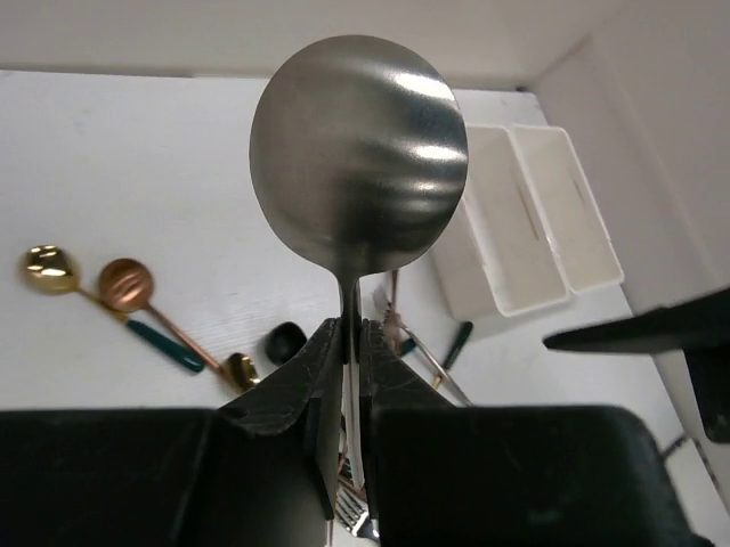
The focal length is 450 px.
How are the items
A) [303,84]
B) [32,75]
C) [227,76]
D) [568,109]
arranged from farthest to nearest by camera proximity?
1. [568,109]
2. [227,76]
3. [32,75]
4. [303,84]

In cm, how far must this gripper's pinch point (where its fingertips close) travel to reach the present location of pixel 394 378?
5.9

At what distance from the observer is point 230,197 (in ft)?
1.675

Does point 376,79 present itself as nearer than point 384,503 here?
No

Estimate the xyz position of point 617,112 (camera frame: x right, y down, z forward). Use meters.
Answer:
(0.439, -0.295, 0.778)

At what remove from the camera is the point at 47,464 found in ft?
0.104

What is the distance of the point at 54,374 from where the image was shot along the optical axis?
38.2cm

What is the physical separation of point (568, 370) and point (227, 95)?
630 millimetres

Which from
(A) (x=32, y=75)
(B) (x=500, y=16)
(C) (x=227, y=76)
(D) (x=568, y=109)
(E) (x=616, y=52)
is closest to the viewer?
(A) (x=32, y=75)

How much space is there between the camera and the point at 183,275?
0.459 metres

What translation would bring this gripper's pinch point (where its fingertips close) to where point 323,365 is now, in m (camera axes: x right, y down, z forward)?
(-0.004, 0.003, -0.049)

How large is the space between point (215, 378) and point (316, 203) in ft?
1.234

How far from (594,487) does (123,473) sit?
0.033m

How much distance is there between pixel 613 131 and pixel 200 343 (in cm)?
77.0

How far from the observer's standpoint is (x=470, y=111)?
776mm

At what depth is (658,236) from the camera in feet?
2.512

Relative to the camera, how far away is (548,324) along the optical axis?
704 mm

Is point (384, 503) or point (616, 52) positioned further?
point (616, 52)

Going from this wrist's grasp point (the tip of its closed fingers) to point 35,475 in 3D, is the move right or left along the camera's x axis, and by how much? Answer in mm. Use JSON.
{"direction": "left", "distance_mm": 18}

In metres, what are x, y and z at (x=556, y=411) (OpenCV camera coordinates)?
(0.014, 0.010, 0.034)

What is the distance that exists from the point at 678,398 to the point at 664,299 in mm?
182

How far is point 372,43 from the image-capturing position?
0.387 ft

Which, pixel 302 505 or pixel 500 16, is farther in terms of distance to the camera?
pixel 500 16

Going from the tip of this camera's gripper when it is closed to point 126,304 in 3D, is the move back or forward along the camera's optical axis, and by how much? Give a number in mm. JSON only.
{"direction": "forward", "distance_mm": 263}

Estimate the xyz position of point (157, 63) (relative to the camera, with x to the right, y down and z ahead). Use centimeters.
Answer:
(-23.7, -24.5, 49.9)

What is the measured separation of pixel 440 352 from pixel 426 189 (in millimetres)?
486

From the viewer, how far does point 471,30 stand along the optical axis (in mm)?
645
